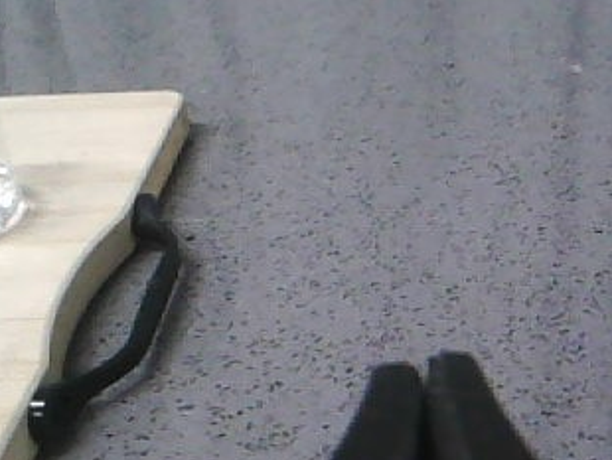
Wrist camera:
[request] How far into the scene is pixel column 561, row 399, counting from the camera? No need to be exact. Use a full sentence.
[reply] In camera coordinates, pixel column 561, row 399 has a depth of 0.27m.
[request] is pixel column 166, row 287 behind pixel column 174, row 160 depth-wise
Write 1 for yes and 0 for no.
[reply] 0
[request] Is pixel column 393, row 443 more remote from the camera than pixel column 476, row 267? Write 1 for yes and 0 for no.
[reply] 0
[request] Pixel column 76, row 324 vs pixel column 154, row 429, which is nearer the lens? Use a full sentence.
[reply] In the depth comparison of pixel column 76, row 324 and pixel column 154, row 429, the closer one is pixel column 154, row 429.
[request] Straight-line distance, pixel column 76, row 324 to pixel column 166, row 287? No need to be exact. Use a full sentence.
[reply] distance from pixel column 76, row 324 to pixel column 166, row 287 is roughly 0.03m
